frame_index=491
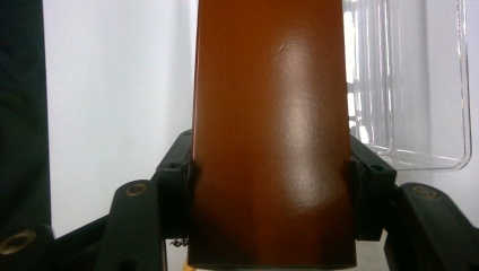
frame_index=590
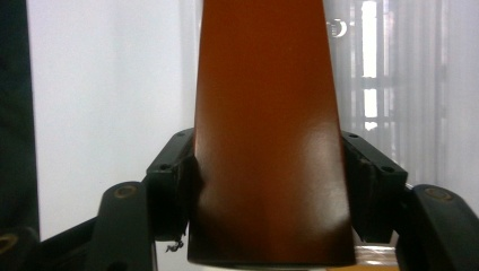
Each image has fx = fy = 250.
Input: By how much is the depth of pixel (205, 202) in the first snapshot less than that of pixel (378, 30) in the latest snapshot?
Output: 10cm
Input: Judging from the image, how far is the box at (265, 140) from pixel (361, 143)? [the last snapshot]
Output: 3cm
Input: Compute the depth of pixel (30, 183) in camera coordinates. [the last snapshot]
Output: 29cm
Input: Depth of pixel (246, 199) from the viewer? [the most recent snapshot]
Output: 8cm
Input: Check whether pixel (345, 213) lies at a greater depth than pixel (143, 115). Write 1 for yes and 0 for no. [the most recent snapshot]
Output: 0
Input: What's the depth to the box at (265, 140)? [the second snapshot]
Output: 8cm
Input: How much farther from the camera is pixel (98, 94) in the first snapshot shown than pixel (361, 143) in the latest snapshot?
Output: 15cm
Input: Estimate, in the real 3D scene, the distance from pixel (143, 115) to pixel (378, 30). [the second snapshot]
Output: 19cm
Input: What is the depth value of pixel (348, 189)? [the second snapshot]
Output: 8cm
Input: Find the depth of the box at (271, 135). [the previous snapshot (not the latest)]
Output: 8cm
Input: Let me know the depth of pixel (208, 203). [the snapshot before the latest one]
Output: 8cm
